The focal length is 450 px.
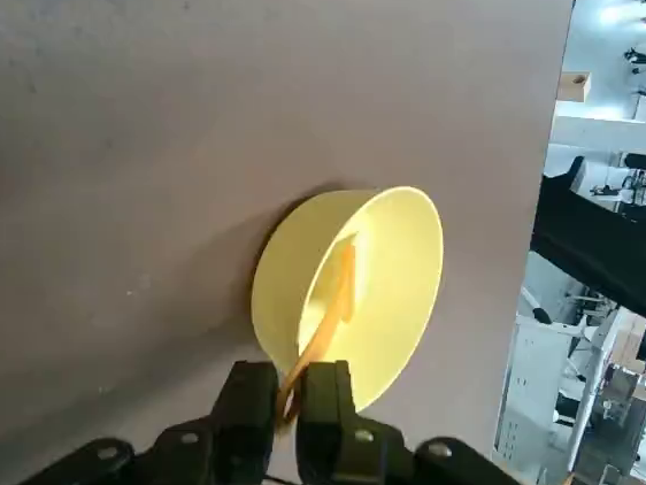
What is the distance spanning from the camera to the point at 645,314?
88.0 centimetres

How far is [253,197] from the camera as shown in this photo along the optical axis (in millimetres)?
199

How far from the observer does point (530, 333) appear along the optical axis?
228.5cm

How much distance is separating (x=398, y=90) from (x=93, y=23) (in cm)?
17.1

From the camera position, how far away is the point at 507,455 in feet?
8.47

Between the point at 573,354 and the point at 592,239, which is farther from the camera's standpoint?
the point at 573,354

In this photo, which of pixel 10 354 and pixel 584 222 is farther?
pixel 584 222

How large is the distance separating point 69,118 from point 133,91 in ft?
0.07

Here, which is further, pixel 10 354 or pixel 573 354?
pixel 573 354

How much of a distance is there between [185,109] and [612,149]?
2.32 meters

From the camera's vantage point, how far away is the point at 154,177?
162mm

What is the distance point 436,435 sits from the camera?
48.3 centimetres

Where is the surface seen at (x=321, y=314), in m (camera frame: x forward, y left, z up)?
(0.251, 0.001, -0.041)

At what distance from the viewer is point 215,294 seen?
198 mm

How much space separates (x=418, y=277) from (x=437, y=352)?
0.599 ft

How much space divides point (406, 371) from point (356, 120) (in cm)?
23.0

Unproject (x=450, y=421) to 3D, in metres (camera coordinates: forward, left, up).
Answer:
(0.508, -0.146, -0.206)

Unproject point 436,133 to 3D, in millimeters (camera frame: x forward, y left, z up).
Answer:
(306, -78, 75)

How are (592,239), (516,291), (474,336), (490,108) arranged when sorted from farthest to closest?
(592,239)
(516,291)
(474,336)
(490,108)

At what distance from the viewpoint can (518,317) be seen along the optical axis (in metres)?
2.28

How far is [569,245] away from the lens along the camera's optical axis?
888 mm

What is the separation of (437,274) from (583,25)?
9.832ft

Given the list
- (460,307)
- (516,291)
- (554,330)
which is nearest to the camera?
(460,307)
